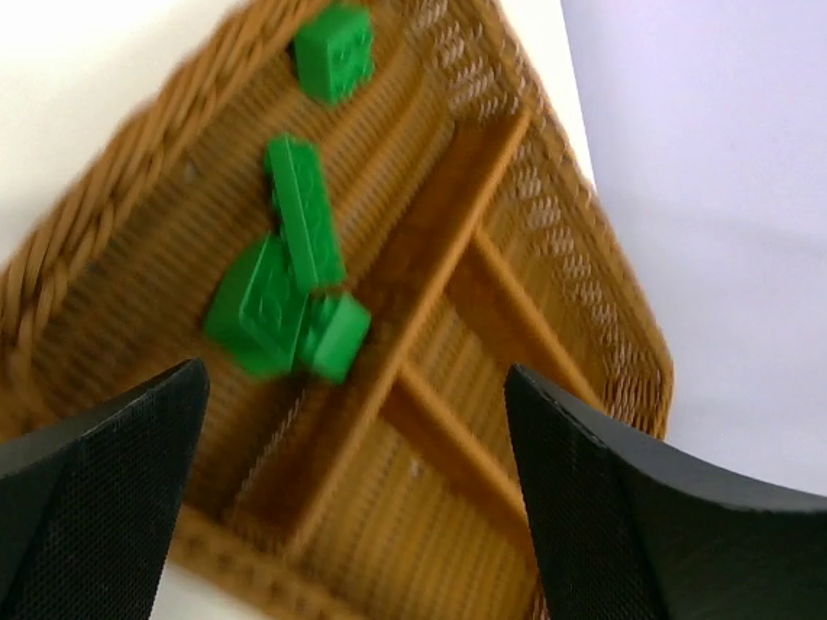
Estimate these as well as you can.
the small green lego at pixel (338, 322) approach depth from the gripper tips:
61 mm.
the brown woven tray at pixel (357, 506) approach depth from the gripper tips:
19 mm.
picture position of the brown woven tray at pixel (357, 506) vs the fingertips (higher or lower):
Lower.
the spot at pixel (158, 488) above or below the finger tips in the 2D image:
Below.
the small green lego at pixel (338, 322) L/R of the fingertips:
Left.
